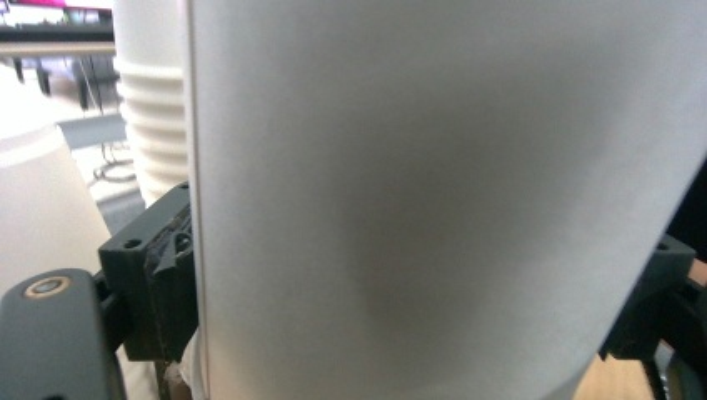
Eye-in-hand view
Please determine how far apart pixel (135, 380) and pixel (54, 94) are.
Options: 375.7 centimeters | 177.3 centimeters
375.7 centimeters
What's the spatial distance between pixel (359, 254) and pixel (531, 217)?
Options: 1.2 centimeters | 0.4 centimeters | 0.7 centimeters | 2.3 centimeters
2.3 centimeters
Say the depth of pixel (135, 380).
Options: 31.8 centimeters | 46.7 centimeters | 21.7 centimeters
21.7 centimeters
Depth-wise, how much farther is pixel (54, 94) than pixel (359, 254)?
Options: 292.8 centimeters | 150.4 centimeters
292.8 centimeters
